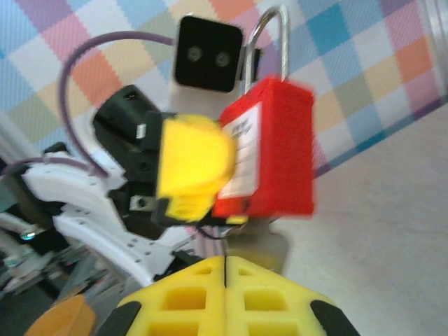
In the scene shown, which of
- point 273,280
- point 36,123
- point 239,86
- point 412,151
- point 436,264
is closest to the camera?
point 273,280

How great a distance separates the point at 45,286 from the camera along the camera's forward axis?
1177 mm

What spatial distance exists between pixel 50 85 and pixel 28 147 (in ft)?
0.53

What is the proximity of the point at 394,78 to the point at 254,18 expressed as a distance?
0.40 metres

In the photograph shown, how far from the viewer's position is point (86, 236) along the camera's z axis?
1.385 feet

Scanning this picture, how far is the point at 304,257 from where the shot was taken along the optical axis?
500 mm

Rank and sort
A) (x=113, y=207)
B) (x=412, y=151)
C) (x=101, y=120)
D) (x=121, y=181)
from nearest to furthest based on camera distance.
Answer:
(x=101, y=120), (x=113, y=207), (x=121, y=181), (x=412, y=151)

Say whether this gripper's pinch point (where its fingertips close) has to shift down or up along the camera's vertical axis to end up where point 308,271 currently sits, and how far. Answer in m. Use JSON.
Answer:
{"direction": "down", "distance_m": 0.141}

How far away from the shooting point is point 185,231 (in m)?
0.77

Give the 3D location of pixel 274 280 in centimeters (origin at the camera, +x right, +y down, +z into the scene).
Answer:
(1.4, 3.0, 7.2)

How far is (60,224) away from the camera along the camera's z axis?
0.43m

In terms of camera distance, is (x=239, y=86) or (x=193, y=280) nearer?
(x=193, y=280)

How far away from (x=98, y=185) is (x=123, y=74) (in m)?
0.38

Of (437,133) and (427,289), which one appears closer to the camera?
(427,289)

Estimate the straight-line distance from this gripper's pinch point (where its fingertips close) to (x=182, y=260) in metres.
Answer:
0.35

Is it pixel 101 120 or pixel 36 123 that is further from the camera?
pixel 36 123

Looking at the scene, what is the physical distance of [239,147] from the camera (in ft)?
0.33

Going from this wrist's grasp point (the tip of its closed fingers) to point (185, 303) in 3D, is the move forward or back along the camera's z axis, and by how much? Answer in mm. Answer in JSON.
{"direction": "back", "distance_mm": 21}

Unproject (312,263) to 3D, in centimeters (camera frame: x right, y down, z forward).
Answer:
(15.9, 16.5, 47.9)

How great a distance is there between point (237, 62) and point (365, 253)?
40.2 cm

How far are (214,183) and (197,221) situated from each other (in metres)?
0.05

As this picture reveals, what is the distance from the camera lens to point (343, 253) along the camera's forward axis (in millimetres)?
462

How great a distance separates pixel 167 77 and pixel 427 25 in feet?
2.13

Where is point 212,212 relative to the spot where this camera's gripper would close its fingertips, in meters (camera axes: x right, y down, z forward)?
(-0.005, -0.014, 0.039)

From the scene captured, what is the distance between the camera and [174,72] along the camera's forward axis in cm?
16.8

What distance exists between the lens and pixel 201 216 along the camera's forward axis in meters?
0.14

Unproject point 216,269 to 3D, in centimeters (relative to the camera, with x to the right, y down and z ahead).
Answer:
(-0.1, 2.9, 8.0)
